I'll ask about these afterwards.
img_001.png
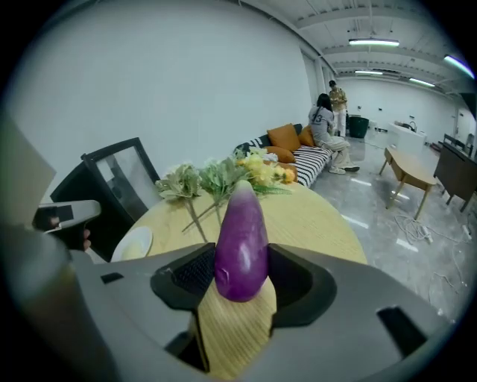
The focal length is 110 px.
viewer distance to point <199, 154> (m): 0.920
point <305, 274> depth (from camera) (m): 0.054
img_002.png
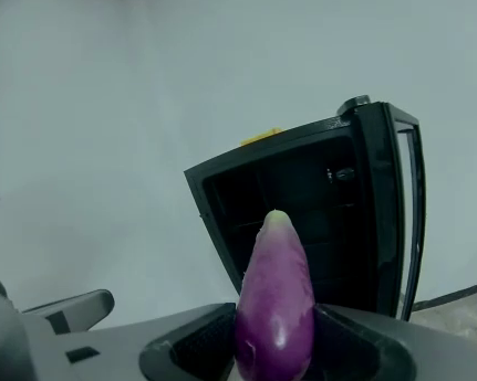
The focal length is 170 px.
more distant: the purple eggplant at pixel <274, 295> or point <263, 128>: point <263, 128>
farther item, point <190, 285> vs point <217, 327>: point <190, 285>
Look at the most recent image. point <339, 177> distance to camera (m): 0.290
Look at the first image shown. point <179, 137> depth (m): 0.771
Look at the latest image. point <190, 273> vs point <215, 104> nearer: point <215, 104>
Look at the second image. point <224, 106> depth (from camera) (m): 0.647
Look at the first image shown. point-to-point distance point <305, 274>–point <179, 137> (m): 1.002
